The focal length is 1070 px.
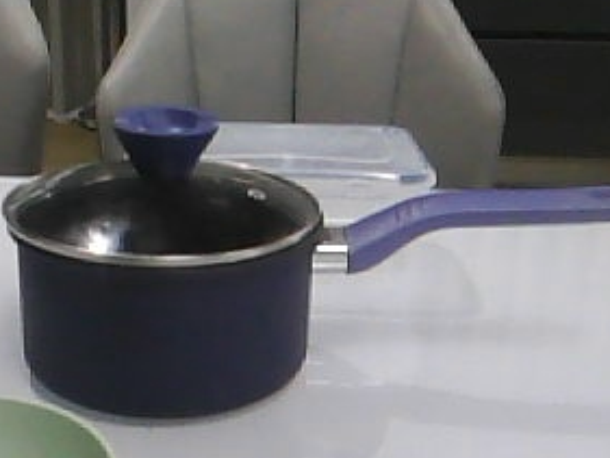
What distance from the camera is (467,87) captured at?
4.129ft

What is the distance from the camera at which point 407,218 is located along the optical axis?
58.5 cm

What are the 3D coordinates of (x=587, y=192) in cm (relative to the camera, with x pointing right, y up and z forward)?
(15.3, 2.0, 60.1)

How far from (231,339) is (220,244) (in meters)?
0.050

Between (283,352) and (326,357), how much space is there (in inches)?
2.36

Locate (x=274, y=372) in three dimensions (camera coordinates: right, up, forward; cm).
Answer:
(-1.6, -7.6, 56.3)

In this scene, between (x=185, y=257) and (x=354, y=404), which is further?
(x=354, y=404)

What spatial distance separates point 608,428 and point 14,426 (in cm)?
30.3

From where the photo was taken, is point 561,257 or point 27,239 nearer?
point 27,239

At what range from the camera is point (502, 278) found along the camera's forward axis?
0.748 meters

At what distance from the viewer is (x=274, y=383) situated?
566 millimetres

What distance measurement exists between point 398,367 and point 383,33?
2.613ft

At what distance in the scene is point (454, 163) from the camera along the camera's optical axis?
4.159ft

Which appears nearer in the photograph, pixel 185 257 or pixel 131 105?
pixel 185 257

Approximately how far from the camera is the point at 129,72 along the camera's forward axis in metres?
1.241

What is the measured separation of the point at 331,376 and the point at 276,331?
0.192ft

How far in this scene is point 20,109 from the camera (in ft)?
4.688

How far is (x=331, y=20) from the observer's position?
135.7cm

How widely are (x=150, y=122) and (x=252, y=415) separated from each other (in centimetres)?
16.2

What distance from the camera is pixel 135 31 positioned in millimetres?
1278

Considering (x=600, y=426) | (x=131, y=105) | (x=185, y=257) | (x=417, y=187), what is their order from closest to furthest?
(x=185, y=257), (x=600, y=426), (x=417, y=187), (x=131, y=105)

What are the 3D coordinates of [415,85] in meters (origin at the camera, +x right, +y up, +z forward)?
(0.132, 0.173, 1.314)

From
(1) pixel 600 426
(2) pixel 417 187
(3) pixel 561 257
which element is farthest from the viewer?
(3) pixel 561 257
